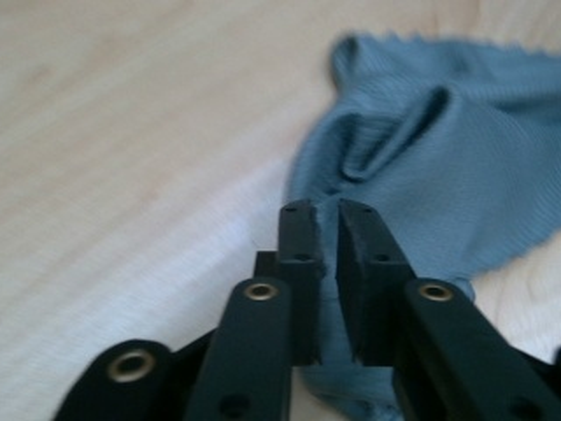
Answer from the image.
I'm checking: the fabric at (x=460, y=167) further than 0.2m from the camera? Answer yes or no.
no
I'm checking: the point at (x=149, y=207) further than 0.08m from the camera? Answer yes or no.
yes
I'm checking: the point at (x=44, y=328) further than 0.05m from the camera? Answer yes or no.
yes
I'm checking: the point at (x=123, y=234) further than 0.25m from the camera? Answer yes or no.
no
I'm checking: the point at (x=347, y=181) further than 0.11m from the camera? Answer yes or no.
yes
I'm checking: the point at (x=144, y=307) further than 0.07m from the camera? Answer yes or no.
yes
